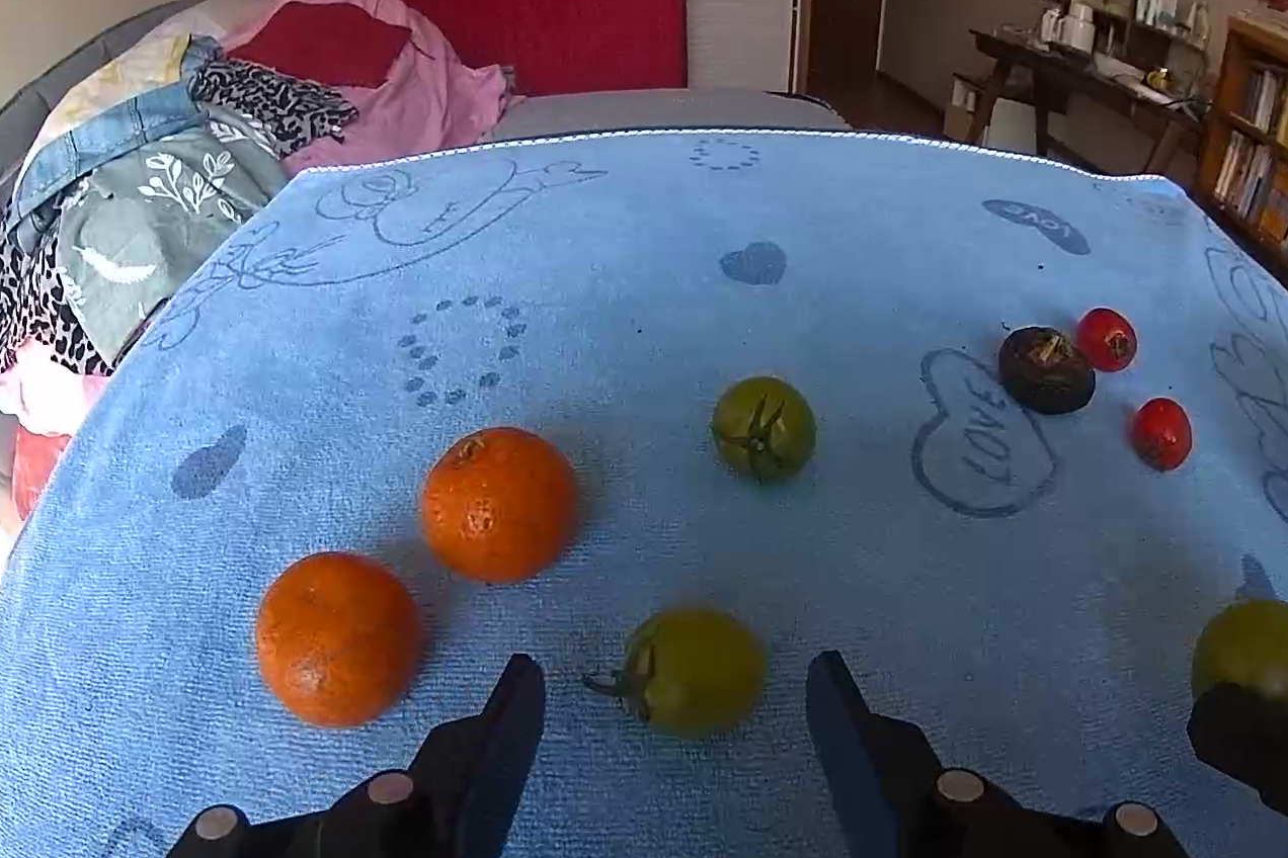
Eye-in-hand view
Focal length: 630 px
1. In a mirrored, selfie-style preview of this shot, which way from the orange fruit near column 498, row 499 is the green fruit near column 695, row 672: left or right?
Left
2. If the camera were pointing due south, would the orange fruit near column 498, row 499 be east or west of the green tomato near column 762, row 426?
East
